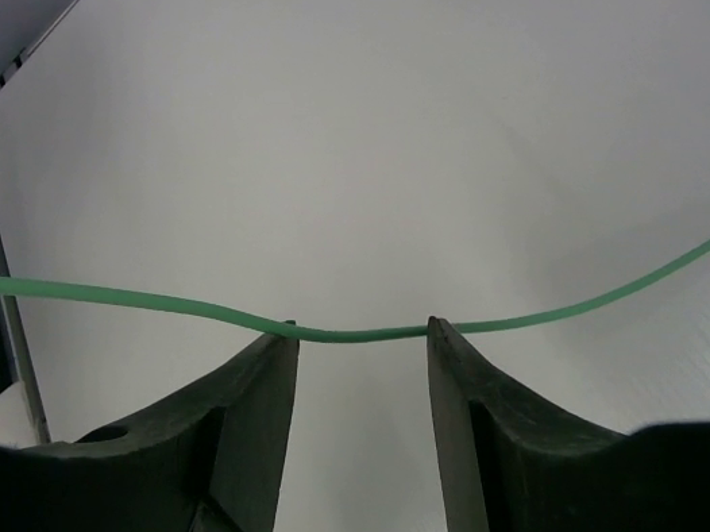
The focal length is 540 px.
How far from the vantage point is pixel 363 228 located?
312mm

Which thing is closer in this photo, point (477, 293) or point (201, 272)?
point (477, 293)

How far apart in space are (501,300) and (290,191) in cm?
15.5

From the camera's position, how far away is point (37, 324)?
437mm

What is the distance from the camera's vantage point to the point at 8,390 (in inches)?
16.86

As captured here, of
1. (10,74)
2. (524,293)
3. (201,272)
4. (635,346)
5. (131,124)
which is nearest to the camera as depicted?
(635,346)

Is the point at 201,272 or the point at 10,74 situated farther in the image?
the point at 10,74

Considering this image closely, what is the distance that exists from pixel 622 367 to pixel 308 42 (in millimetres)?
286

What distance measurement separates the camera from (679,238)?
0.757 ft

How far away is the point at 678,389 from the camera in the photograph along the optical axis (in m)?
0.218

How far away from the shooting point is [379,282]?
0.299 metres

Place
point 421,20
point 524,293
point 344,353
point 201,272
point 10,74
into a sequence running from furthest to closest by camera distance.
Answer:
point 10,74
point 201,272
point 421,20
point 344,353
point 524,293

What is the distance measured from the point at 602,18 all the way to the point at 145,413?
292mm

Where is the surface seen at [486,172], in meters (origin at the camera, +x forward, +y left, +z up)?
(0.283, -0.071, 0.050)

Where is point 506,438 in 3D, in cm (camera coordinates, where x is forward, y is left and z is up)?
(6.5, -1.9, -2.1)

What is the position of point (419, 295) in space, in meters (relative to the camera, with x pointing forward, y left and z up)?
(0.285, -0.035, -0.016)

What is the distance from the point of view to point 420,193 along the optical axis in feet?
0.982

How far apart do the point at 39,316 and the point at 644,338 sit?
43.5cm

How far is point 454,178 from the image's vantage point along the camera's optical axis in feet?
0.956

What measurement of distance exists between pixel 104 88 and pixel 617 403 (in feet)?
1.528

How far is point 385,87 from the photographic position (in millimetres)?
328

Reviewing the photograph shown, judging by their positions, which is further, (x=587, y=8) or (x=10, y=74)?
(x=10, y=74)

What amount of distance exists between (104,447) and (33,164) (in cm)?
51.8
